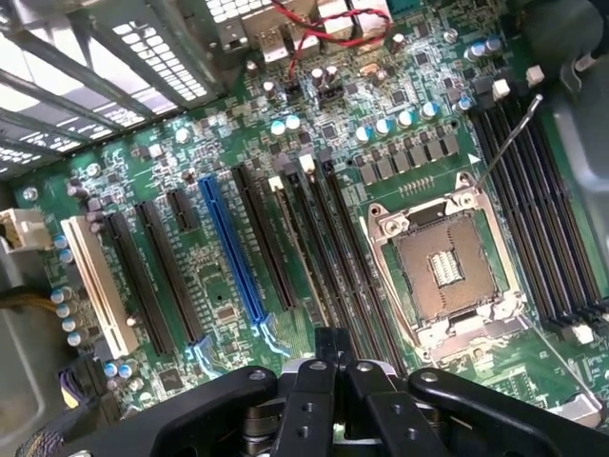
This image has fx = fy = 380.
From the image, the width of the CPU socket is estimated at 7.9 centimetres.
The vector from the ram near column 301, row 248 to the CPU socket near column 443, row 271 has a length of 8.8 centimetres.
